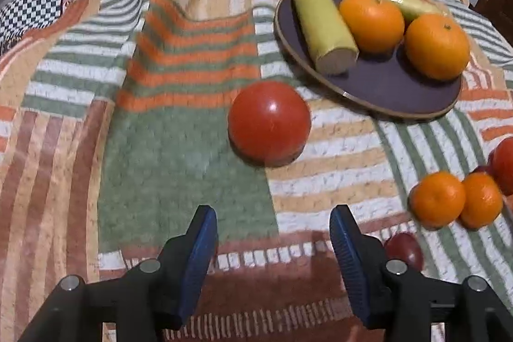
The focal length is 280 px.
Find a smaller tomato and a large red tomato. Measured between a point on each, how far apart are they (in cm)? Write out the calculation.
Smaller tomato: pixel (403, 247), depth ≈ 13.5 cm
Large red tomato: pixel (267, 118), depth ≈ 15.6 cm
Offset in the image plane ≈ 10.2 cm
Depth offset = 15.6 − 13.5 = 2.1 cm
Distance = √(offset in the image plane² + depth offset²) = √(10.2² + 2.1²) = 10.4 cm
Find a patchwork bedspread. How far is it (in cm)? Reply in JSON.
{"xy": [95, 145], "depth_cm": 15.7}
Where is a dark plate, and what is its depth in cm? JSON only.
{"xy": [388, 87], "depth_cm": 22.5}
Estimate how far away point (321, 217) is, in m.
0.158
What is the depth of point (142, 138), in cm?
17.3
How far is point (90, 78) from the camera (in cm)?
18.7
